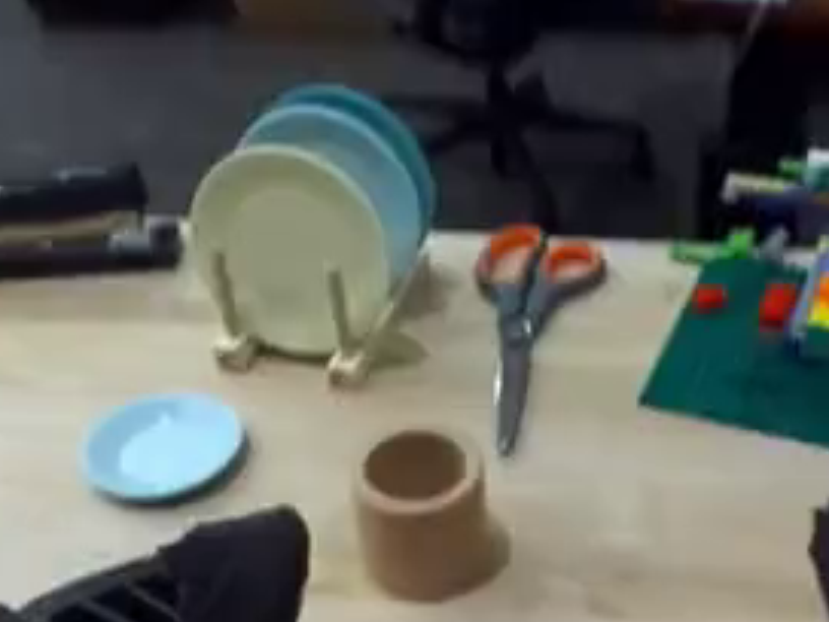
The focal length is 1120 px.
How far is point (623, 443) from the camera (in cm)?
57.6
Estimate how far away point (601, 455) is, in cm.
56.8
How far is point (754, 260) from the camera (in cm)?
68.8
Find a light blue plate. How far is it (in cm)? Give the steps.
Position in the image: (163, 446)
Edge pixels: (83, 448), (242, 448)
Size in the image = 242 - 83 = 159 px
Physical size ≈ 8.0 cm
Depth = focal length · physical size / size in the image = 1120 · 8.0 / 159 = 56.4 cm
